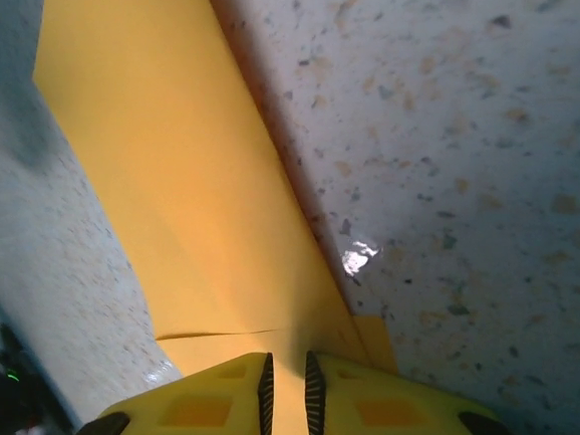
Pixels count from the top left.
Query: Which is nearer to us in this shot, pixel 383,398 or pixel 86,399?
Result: pixel 383,398
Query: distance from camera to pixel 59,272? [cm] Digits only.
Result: 22.9
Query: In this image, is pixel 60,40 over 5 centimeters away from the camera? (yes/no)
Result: Yes.
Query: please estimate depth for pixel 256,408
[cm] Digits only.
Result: 6.5
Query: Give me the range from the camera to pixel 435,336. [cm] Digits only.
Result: 6.9
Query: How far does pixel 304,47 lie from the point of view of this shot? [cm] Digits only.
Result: 7.2
